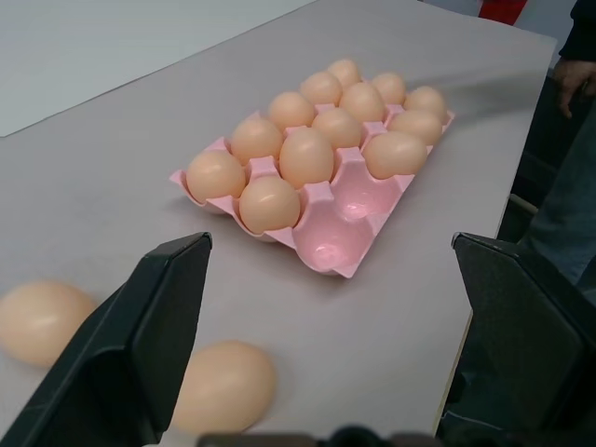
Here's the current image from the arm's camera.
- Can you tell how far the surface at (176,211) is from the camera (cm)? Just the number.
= 25.5
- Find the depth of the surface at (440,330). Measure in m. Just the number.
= 0.211
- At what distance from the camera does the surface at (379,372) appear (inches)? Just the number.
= 7.5
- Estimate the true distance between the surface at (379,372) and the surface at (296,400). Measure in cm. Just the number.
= 4.7
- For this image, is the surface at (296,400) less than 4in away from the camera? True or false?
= False
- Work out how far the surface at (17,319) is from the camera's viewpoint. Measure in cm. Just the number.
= 16.1
